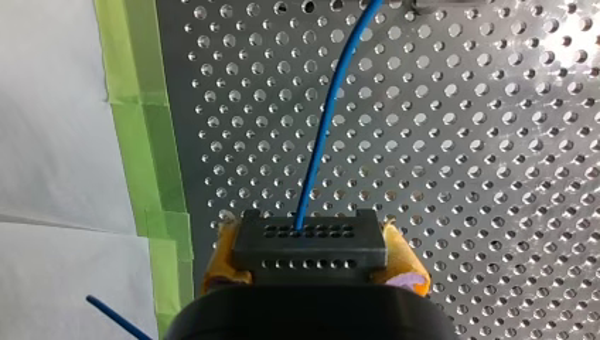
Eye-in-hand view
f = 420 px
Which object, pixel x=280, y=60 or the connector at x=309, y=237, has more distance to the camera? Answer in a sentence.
Between the connector at x=309, y=237 and pixel x=280, y=60, the one that lies farther from the camera is pixel x=280, y=60.

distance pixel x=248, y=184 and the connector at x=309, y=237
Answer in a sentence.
As the crow flies, pixel x=248, y=184 to the connector at x=309, y=237 is 22.7 centimetres.

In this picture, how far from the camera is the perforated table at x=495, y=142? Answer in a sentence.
The image puts the perforated table at x=495, y=142 at a depth of 30.8 centimetres.

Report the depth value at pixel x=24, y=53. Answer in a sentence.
Measured from the camera, pixel x=24, y=53 is 34.5 centimetres away.

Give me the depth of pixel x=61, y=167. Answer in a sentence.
Measured from the camera, pixel x=61, y=167 is 37.6 centimetres away.

